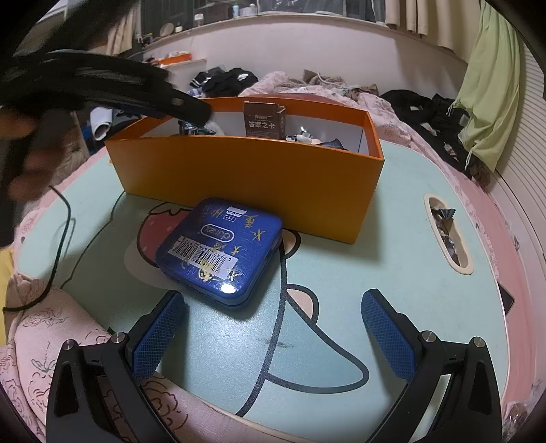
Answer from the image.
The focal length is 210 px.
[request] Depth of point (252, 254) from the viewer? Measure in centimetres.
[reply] 11.2cm
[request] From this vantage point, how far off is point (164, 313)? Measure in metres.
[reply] 0.083m
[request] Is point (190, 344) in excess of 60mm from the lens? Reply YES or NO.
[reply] YES
